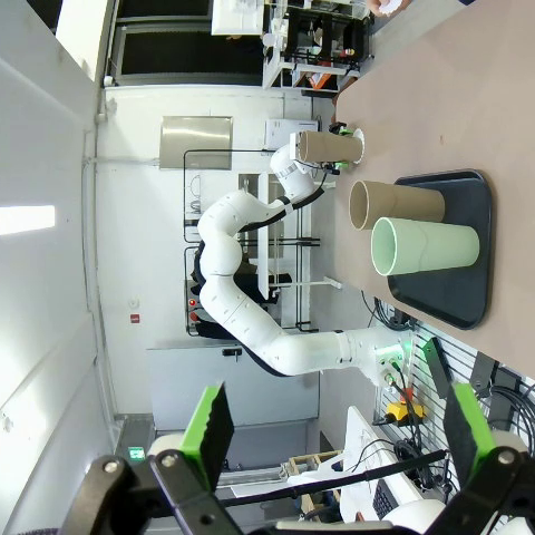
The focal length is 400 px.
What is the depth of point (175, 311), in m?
4.390
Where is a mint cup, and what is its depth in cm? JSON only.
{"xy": [406, 245], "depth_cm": 55.0}
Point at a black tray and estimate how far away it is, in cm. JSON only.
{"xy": [448, 294], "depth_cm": 69.4}
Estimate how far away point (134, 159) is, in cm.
402.2
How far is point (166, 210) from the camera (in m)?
4.188
